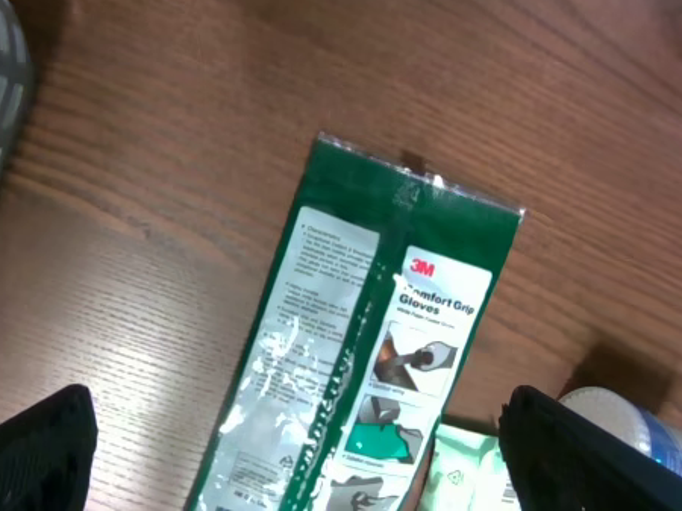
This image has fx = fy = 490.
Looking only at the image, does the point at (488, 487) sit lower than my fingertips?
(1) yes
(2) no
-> (1) yes
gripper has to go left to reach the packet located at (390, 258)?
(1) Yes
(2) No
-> (2) No
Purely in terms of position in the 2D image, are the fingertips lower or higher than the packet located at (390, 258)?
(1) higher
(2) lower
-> (2) lower
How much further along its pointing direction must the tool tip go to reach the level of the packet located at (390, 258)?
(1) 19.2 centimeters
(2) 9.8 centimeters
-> (1) 19.2 centimeters
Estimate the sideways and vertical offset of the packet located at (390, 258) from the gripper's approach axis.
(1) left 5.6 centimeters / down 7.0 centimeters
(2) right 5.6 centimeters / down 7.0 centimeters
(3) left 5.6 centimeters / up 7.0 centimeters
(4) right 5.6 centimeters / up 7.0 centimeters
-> (2) right 5.6 centimeters / down 7.0 centimeters
